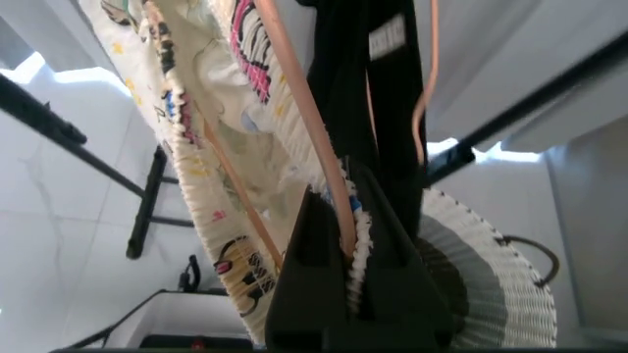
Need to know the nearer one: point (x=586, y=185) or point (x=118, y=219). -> point (x=118, y=219)
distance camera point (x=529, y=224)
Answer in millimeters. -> roughly 1328 millimetres
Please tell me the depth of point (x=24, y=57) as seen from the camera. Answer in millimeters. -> roughly 1017 millimetres
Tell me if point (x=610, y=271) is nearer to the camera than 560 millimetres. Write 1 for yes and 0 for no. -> 0
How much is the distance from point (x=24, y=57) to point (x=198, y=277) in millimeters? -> roughly 913 millimetres
